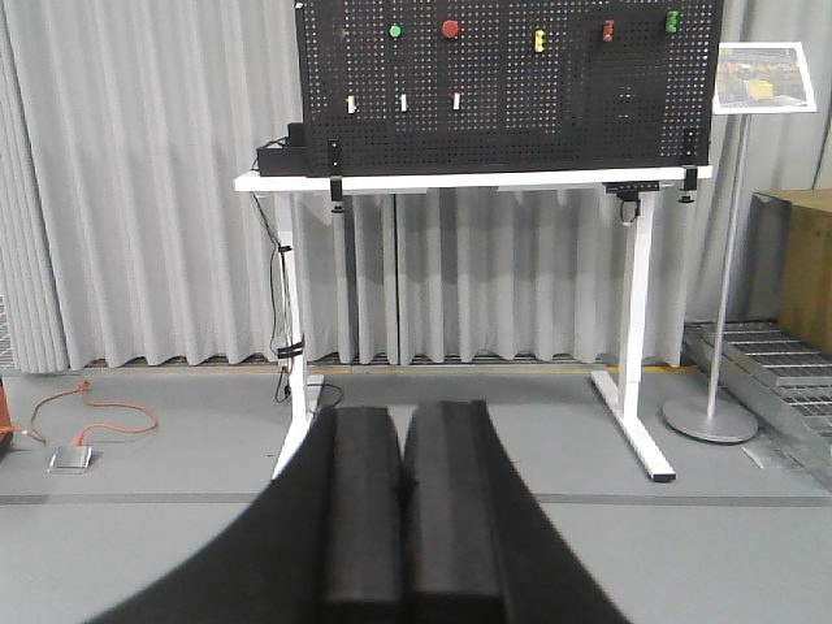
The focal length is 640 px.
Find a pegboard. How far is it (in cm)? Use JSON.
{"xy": [414, 98], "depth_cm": 153.6}
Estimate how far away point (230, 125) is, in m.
2.303
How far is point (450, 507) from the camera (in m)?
0.088
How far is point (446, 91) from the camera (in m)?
1.532
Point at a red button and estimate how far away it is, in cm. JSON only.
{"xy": [451, 29], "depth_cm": 148.2}
